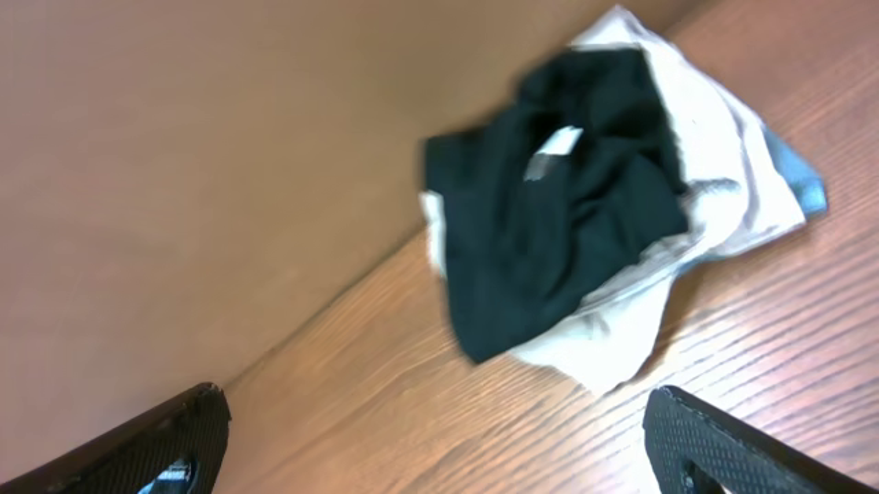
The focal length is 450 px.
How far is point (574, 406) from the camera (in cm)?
40.9
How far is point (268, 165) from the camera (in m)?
0.405
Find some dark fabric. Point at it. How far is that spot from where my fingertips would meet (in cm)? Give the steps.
Where the fingertips would meet: at (434, 408), depth ≈ 9.5 cm
Dark fabric: at (544, 235), depth ≈ 29.7 cm
Ahead = object depth - fingertip depth = 29.7 - 9.5 = 20.2 cm
Right of the fingertips ≈ 7.3 cm
Down from the fingertips ≈ -4.1 cm
Straight-line distance = √(ahead² + right² + down²) = √(20.2² + 7.3² + (-4.1)²) = 21.9 cm
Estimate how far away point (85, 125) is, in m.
0.308
